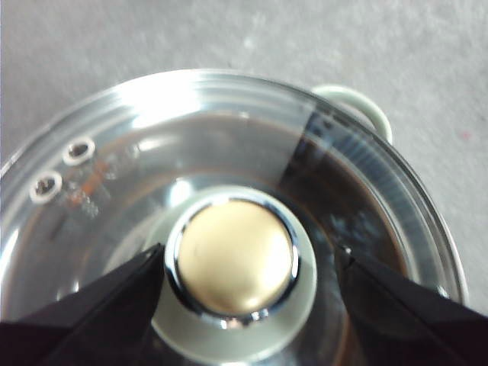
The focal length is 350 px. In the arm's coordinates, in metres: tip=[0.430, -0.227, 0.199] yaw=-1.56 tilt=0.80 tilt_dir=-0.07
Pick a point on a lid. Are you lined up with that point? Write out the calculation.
Lid: at (112, 182)
Spot straight below the gripper: (249, 253)
Gap right in the picture: about -0.079 m
Gap up in the picture: about 0.061 m
Picture right, in the arm's axes = (cos(yaw), sin(yaw)) = (cos(-1.56), sin(-1.56)) = (0.011, -1.000)
Picture up, in the arm's axes = (-sin(yaw), cos(yaw)) = (1.000, 0.011)
Move = gap right * picture right + gap up * picture up = -0.079 * (0.011, -1.000) + 0.061 * (1.000, 0.011) = (0.060, 0.080) m
Goal = tip + move = (0.430, -0.227) + (0.060, 0.080) = (0.490, -0.147) m
Length of the move = sqrt(0.060^2 + 0.080^2) = 0.100 m
Lined up (within 0.02 m)? 0.100 >= 0.02, so no
